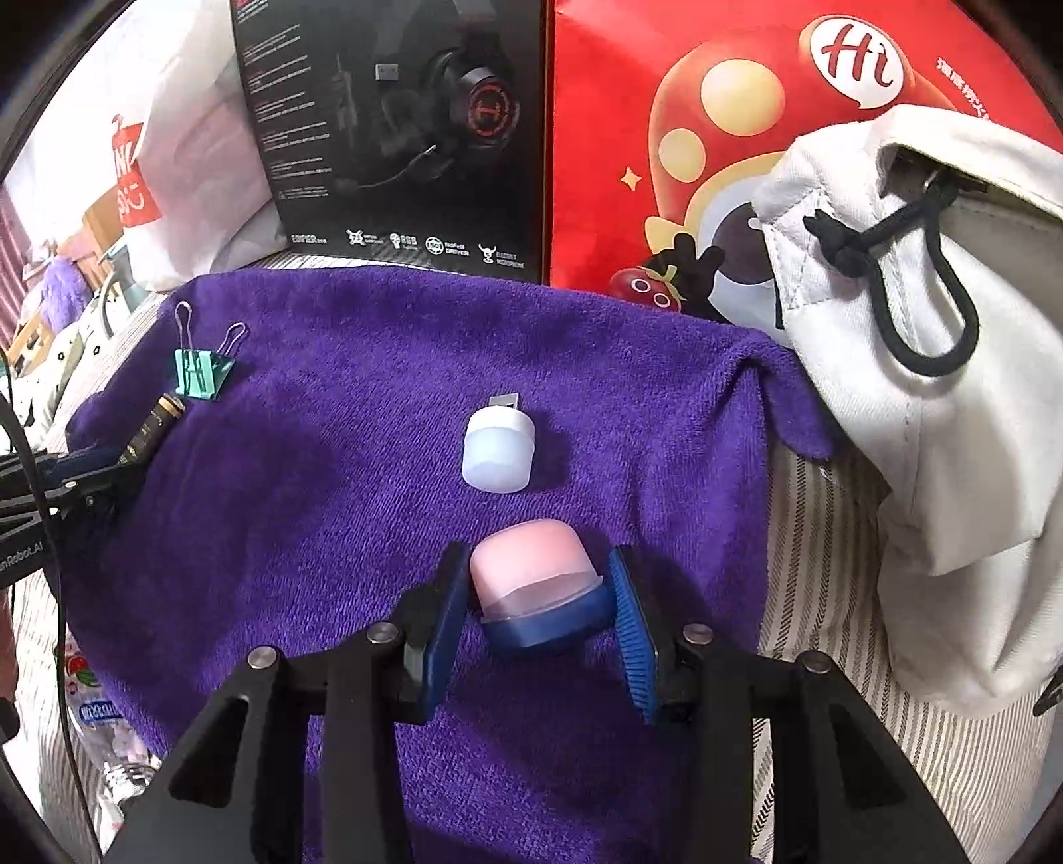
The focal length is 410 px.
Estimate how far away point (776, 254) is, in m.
0.098
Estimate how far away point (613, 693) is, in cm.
10.3
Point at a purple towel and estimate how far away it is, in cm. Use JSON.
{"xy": [319, 479], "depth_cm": 14.0}
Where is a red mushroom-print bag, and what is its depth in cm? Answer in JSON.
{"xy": [698, 147], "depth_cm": 10.1}
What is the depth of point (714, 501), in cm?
11.7
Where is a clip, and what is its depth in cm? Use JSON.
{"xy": [201, 374], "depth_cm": 15.8}
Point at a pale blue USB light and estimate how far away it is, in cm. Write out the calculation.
Location: (499, 450)
Endpoints: (463, 440), (536, 446)
Span in the image = sqrt((536 - 463)^2 + (446 - 440)^2) = 73 px
Physical span ≈ 2.3 cm
Distance from the camera = focal length * physical span / span in the image = 410 * 2.3 / 73 = 12.9 cm
